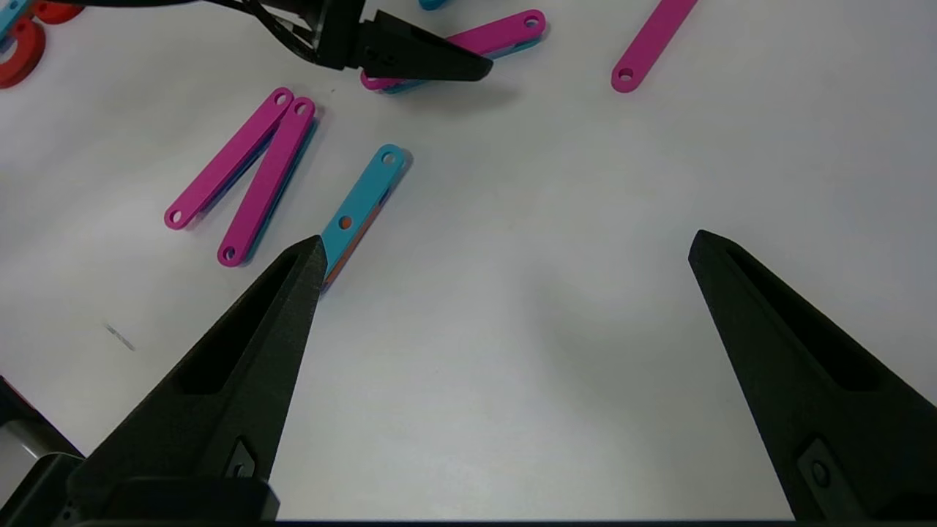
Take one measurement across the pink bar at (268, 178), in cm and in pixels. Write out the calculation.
Real size ≈ 13.0 cm
Opposite edges: (226, 265), (308, 99)
Apparent size = √((308 − 226)² + (265 − 99)²) = 185 px
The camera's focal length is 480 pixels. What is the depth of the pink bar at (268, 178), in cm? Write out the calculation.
Distance = focal length × real size / apparent size = 480 × 13.0 / 185 = 33.7 cm
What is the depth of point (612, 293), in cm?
26.9
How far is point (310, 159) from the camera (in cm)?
33.5
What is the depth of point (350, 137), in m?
0.332
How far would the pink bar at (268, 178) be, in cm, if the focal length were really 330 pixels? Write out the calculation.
Distance = focal length × real size / apparent size = 330 × 13.0 / 185 = 23.2 cm
